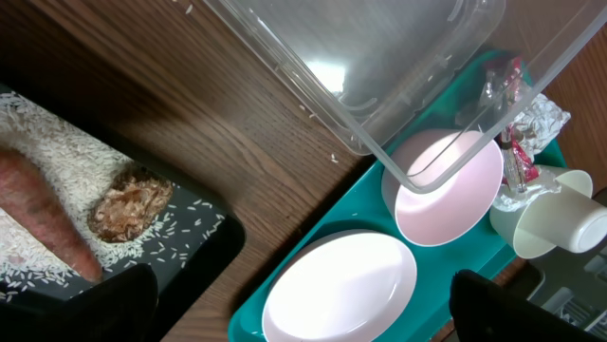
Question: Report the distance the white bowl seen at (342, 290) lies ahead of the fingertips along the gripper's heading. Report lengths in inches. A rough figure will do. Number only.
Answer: 8

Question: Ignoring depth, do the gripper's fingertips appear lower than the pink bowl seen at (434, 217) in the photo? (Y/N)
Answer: Y

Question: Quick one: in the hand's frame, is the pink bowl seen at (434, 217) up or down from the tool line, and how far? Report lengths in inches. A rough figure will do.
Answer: down 5

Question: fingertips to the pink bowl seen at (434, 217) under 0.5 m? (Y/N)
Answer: Y

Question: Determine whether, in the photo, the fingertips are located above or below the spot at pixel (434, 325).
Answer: above

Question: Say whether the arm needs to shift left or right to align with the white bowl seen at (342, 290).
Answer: right

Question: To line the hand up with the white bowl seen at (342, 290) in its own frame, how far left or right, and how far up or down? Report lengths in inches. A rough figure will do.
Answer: right 2, then down 8

